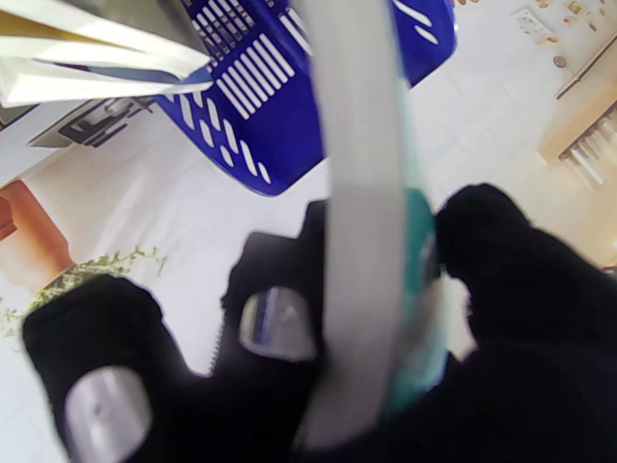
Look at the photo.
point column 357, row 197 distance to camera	6.2 cm
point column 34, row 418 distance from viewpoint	35.4 cm
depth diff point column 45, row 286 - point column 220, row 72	6.0 cm
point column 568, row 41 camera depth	53.2 cm
